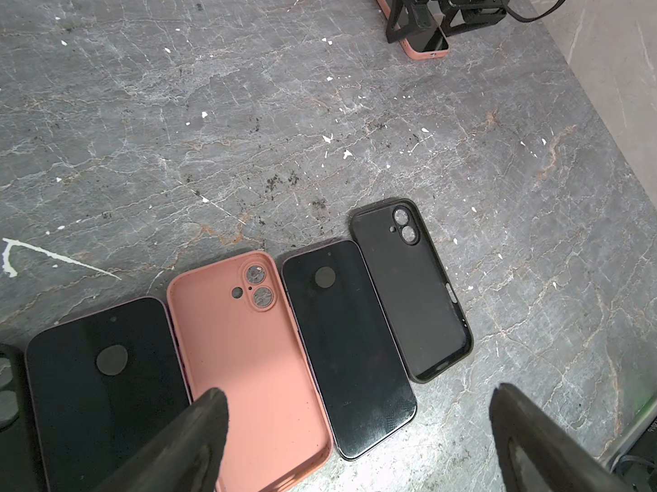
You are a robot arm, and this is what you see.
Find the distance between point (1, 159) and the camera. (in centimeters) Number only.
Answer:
23.2
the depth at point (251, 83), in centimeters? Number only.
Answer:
30.3
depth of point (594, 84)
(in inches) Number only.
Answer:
20.6
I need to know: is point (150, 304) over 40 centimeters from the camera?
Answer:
no
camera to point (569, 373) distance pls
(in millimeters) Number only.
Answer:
297
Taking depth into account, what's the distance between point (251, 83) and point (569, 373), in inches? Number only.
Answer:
16.8
